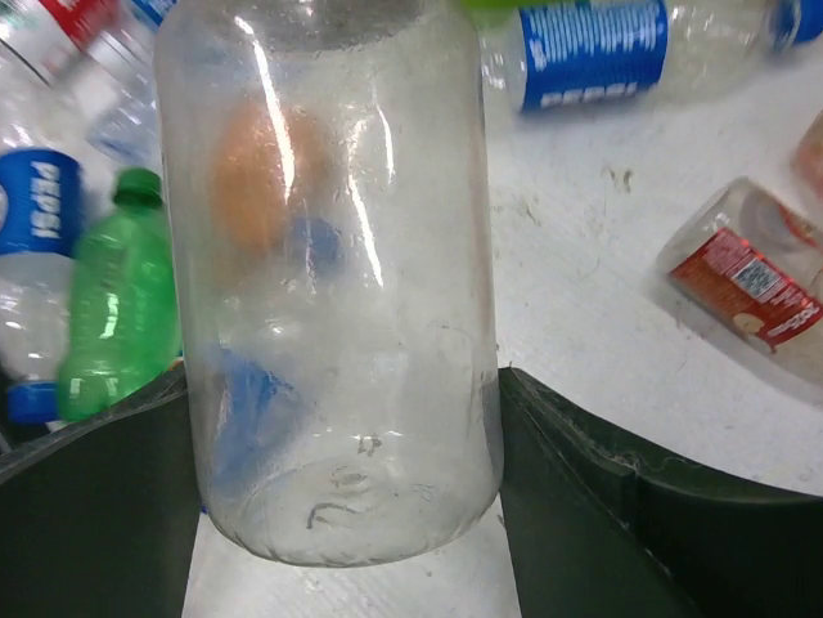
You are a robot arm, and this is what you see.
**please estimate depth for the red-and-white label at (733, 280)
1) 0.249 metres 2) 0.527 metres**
1) 0.249 metres

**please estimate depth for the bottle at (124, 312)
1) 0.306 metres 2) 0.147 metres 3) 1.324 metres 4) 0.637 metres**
1) 0.306 metres

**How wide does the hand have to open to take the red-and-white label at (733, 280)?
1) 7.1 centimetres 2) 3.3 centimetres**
2) 3.3 centimetres

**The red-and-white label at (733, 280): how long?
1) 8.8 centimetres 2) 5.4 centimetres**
2) 5.4 centimetres

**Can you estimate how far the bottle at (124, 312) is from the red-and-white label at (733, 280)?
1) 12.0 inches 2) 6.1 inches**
1) 12.0 inches

